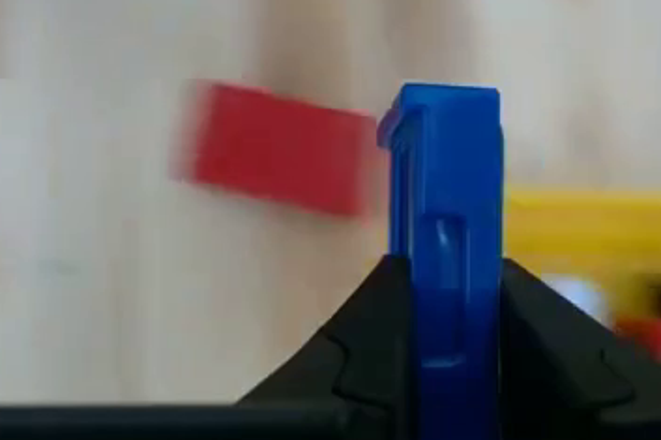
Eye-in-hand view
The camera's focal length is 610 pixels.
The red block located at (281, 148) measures 3.4 centimeters across.
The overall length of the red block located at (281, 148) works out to 5.7 centimeters.
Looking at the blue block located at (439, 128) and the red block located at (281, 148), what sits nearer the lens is the blue block.
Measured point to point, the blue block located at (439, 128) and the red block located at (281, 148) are 11.5 centimeters apart.
